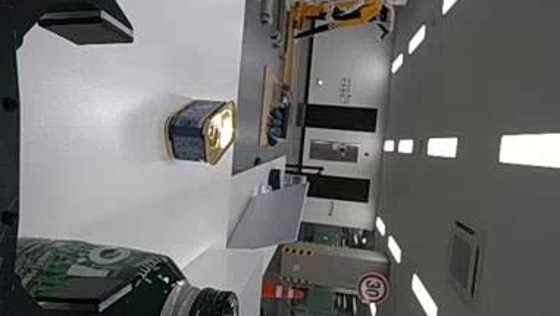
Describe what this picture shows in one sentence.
A sideways view from a gripper shows a small dark blue and gold can and a green bottle with a dark cap on a white surface, in a large indoor space with ceiling lights and a round sign reading 30.
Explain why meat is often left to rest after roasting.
Resting lets the juices settle back through the meat, so less of them run out when it is carved.
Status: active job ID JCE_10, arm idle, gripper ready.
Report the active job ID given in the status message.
The active job ID is JCE_10.
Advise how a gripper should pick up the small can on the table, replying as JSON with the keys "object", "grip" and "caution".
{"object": "small can", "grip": "close the jaws evenly on two opposite sides", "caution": "use moderate force so the thin metal doesn't dent, and keep clear of the nearby bottle"}
Which object lies further away from the lens, the spot at pixel (81, 249) or the spot at pixel (255, 312)? Use a full sentence.
Out of the spot at pixel (81, 249) and the spot at pixel (255, 312), the one further from the camera is the spot at pixel (255, 312).
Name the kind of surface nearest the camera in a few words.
A plain white tabletop
